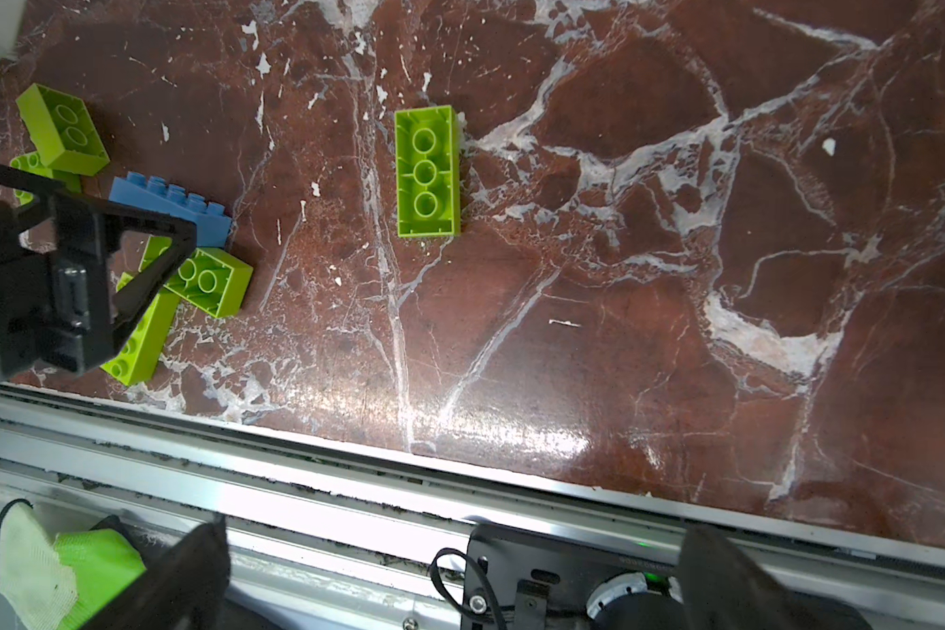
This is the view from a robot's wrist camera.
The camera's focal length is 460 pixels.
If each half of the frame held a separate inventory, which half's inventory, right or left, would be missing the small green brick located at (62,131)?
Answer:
right
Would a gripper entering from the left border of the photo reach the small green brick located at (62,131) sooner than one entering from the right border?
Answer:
yes
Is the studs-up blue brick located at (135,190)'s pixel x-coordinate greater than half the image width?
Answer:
no
